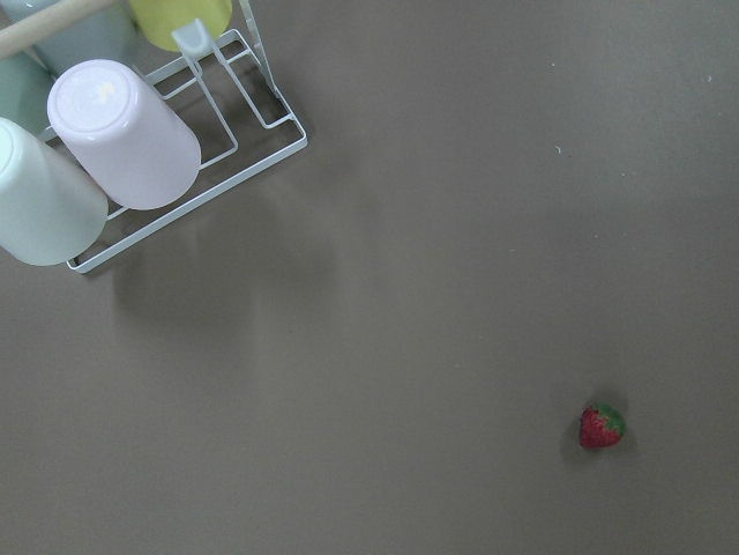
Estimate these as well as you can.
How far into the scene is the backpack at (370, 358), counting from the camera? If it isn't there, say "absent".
absent
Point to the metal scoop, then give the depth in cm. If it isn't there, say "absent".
absent
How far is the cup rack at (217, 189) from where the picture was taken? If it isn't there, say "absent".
46.5cm
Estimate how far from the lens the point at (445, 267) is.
45.6cm
